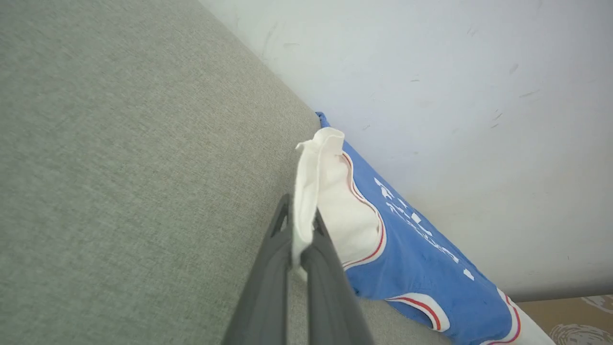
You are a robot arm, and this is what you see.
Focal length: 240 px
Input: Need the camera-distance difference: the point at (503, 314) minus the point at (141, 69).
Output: 10.8 centimeters
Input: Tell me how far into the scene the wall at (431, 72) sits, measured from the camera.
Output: 41.2 centimeters
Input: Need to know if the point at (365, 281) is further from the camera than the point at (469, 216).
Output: No
